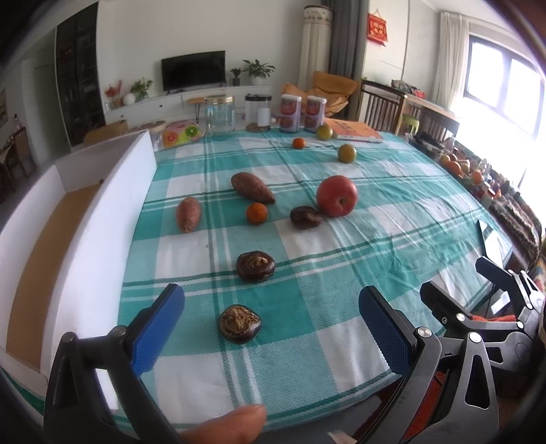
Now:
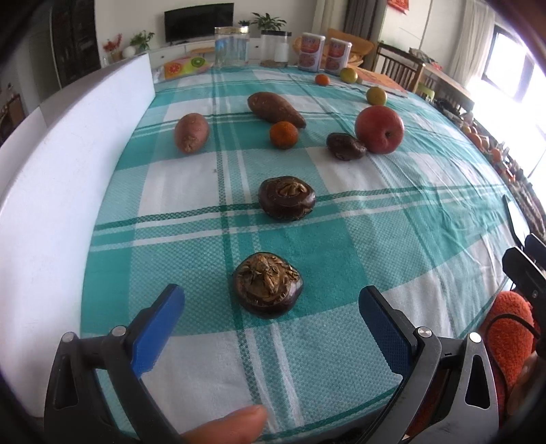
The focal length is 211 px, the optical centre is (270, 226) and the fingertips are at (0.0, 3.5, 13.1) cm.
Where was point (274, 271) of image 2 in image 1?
[241, 316]
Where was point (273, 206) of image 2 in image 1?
[244, 274]
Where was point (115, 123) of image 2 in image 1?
[129, 201]
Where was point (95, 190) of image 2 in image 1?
[121, 256]
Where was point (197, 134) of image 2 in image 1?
[192, 218]
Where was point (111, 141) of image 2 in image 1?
[128, 217]
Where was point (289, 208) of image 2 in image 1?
[255, 275]
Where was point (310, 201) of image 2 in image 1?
[270, 269]
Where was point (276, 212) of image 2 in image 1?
[247, 277]
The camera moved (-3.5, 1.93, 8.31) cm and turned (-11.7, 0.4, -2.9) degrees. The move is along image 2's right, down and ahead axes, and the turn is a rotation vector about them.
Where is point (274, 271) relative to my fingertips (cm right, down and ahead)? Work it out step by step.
Same point in image 1: (241, 316)
Lens distortion: too large to triangulate
Depth by eye ≈ 12.1 cm
Right of the camera = (x − centre x) × depth / focal length = (274 − 270) × 12.1 / 211 = 0.2 cm
Down from the camera = (y − centre y) × depth / focal length = (271 − 226) × 12.1 / 211 = 2.6 cm
Offset = (right, down, depth) − fingertips = (0.2, 2.6, 12.1) − (0.0, 3.5, 13.1) = (0.2, -0.9, -1.0) cm
Is that point where the fingertips would close? maybe
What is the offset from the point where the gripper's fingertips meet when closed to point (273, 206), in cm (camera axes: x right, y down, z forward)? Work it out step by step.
Same point in image 1: (244, 274)
Lens distortion: small
Corrected for the turn = (244, 274) rotated by (11.7, -0.4, 2.9) degrees = (242, 229)
Disparity in x = 242 − 273 = -31 px
Pixels from centre = 242 − 270 = -28 px
Depth = (focal length × move right − pixels from centre × move ahead) / disparity = (211 × (-3.5) − (-28) × 8.31) / (-31) = (-738.5 − (-232.68)) / (-31) = -505.82 / (-31) = 16.3 cm
Right of the camera = (x − centre x) × depth / focal length = (273 − 270) × 16.3 / 211 = 0.2 cm
Down from the camera = (y − centre y) × depth / focal length = (206 − 226) × 16.3 / 211 = -1.5 cm
Offset = (right, down, depth) − fingertips = (0.2, -1.5, 16.3) − (0.0, 3.5, 13.1) = (0.2, -5.0, 3.2) cm
Is that point where the fingertips would close? no
